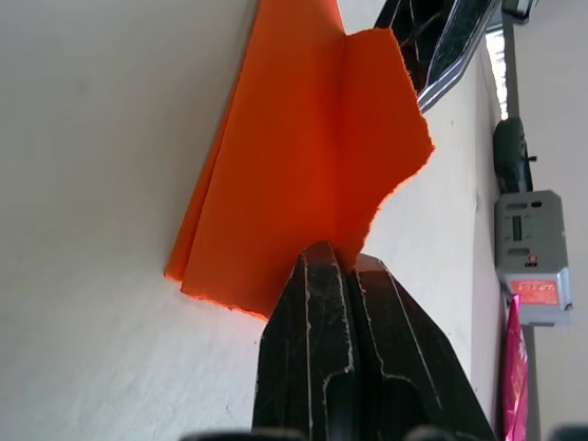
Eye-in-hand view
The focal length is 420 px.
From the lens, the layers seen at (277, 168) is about 10.5 cm away.
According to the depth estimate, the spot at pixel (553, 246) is 41.8 cm from the camera.
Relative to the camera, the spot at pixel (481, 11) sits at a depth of 10.9 cm.
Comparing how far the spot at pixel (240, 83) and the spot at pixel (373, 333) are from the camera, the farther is the spot at pixel (240, 83).
